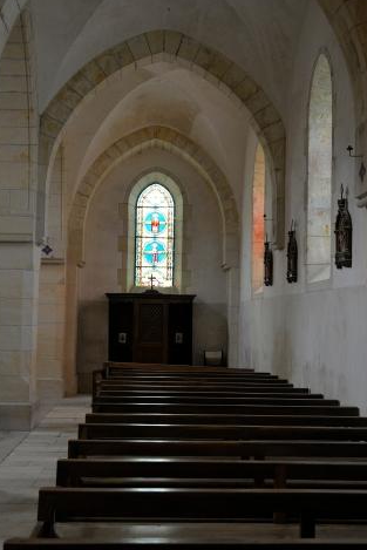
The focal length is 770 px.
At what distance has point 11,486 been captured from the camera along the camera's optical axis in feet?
24.0

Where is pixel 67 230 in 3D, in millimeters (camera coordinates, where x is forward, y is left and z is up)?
(16485, 2497, 959)

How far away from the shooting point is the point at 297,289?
1082 centimetres

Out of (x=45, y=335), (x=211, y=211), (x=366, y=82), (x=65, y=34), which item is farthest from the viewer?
(x=211, y=211)

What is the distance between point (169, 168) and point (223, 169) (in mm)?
2030

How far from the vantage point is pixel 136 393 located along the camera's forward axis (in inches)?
295

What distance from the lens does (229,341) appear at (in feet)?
60.4

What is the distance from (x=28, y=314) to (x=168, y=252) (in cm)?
896

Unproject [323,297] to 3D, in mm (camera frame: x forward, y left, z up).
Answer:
(9220, -1676, -267)

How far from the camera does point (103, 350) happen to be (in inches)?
738

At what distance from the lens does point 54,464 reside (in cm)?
833

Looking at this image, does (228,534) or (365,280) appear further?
(365,280)

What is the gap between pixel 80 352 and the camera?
18.8 metres

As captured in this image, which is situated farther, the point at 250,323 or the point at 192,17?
the point at 250,323

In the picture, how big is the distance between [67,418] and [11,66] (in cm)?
585

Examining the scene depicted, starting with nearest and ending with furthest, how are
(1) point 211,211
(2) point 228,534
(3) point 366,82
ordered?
(2) point 228,534
(3) point 366,82
(1) point 211,211

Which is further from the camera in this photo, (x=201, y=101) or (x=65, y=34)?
(x=201, y=101)

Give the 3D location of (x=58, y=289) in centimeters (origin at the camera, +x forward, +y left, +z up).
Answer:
(1582, 258, -29)

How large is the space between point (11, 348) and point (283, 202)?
15.4 feet

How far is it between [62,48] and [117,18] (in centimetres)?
115

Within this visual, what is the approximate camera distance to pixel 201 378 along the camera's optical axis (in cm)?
988

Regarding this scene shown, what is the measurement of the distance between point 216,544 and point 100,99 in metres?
13.6

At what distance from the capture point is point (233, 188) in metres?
17.8
